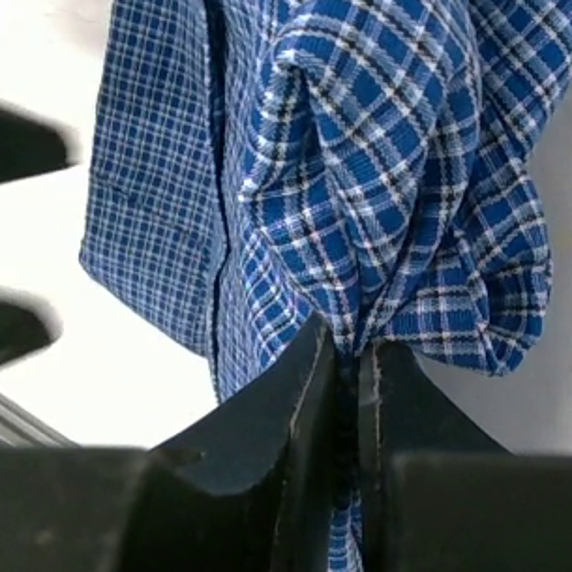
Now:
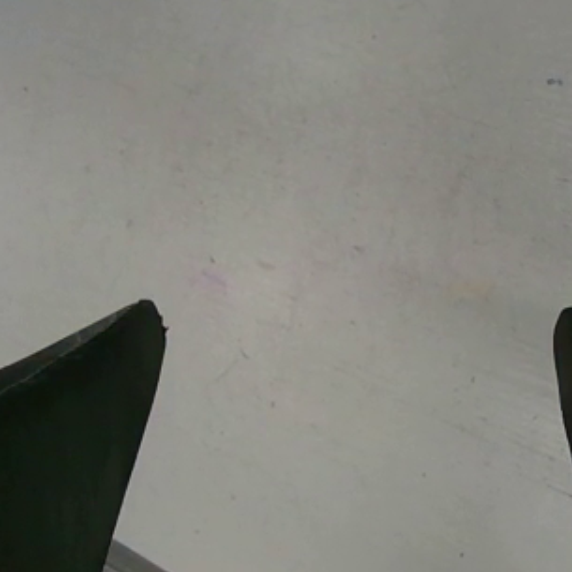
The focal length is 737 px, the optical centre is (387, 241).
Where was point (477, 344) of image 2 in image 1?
[565, 318]
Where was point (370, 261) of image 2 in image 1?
hidden
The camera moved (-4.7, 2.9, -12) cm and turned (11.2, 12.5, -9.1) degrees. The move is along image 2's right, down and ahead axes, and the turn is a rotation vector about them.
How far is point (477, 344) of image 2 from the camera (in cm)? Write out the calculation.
Match in image 1: (565, 318)
Lens distortion: small
Corrected for the turn = (565, 318) rotated by (-11.2, -12.5, 9.1) degrees = (379, 480)
Shift in y = 480 - 344 = 136 px
Pixels from centre = 480 - 241 = 239 px
Depth = (focal length · move down - pixels from centre · move ahead) / shift = (737 · 2.9 - 239 · (-12)) / 136 = (2137.3 - (-2868)) / 136 = 5005.3 / 136 = 36.8 cm
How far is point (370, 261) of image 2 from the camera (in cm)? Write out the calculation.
Match in image 1: hidden, so can't triangulate
Estimated depth ≈ 38.7 cm
